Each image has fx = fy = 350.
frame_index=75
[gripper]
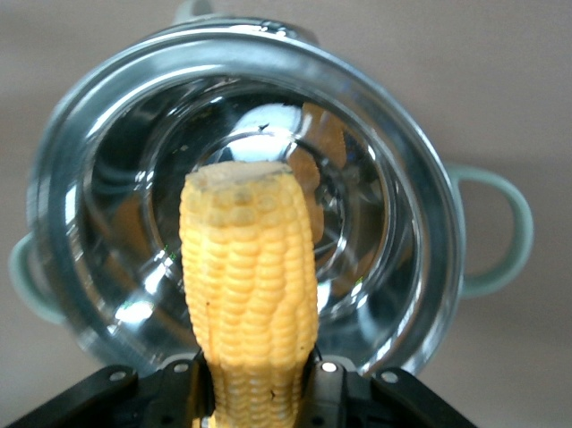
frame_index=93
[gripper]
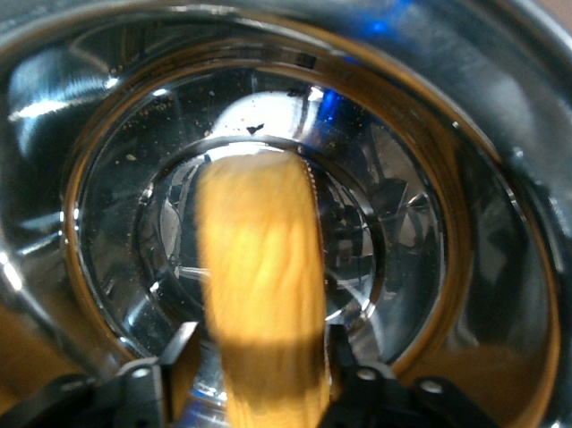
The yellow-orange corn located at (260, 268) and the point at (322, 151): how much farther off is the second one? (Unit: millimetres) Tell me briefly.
It's 50 mm farther away.
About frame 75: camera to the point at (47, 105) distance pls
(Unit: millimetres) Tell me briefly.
I'd say 315 mm.
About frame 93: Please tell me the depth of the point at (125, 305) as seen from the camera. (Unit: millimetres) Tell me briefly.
Approximately 227 mm.
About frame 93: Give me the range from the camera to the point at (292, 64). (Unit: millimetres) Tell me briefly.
154 mm.
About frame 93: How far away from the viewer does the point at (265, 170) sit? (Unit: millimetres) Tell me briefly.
Approximately 141 mm.
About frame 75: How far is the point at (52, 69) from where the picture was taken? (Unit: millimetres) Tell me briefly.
303 mm or so.
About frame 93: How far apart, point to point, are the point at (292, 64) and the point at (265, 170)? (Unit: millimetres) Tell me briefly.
approx 52 mm
